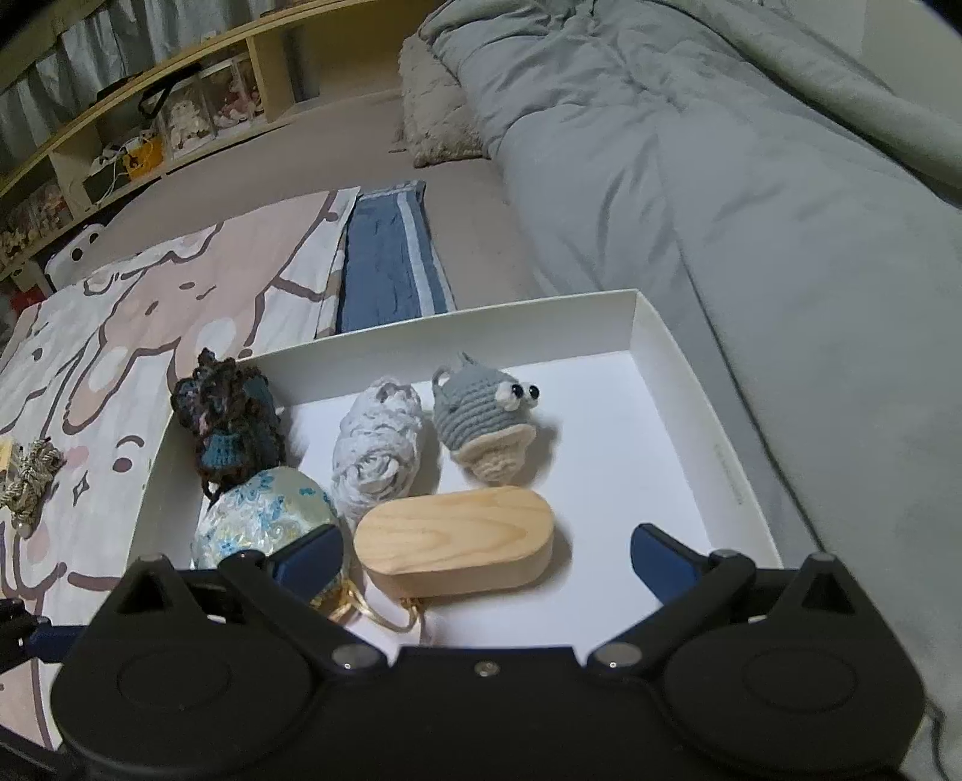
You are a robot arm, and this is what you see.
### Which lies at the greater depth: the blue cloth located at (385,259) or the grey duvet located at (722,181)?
the blue cloth

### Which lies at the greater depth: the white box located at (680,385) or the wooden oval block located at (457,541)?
the white box

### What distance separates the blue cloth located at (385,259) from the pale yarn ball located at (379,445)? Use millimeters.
about 250 millimeters

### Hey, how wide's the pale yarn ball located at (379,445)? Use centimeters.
about 4.6 centimeters

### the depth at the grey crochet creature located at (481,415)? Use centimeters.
about 21.7 centimeters

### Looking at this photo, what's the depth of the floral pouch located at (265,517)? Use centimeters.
about 20.7 centimeters

